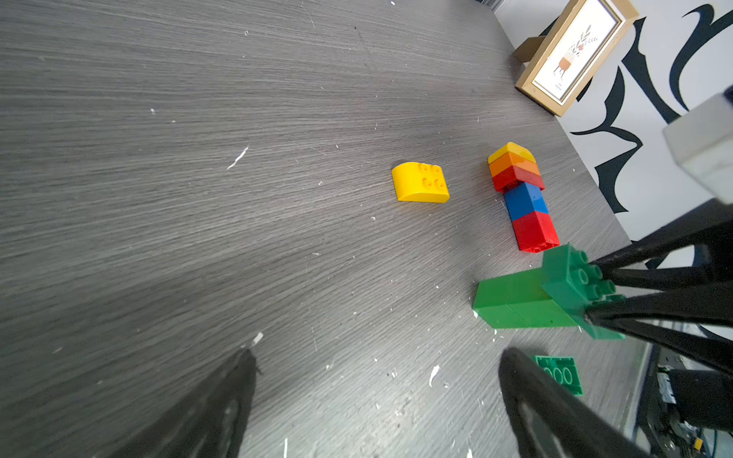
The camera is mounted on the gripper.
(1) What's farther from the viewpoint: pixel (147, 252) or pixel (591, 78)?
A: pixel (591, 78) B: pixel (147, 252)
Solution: A
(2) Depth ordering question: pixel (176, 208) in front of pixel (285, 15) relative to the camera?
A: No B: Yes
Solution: B
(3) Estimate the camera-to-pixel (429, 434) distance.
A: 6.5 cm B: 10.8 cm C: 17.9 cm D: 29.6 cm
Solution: C
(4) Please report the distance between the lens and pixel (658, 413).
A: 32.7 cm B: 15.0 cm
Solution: A
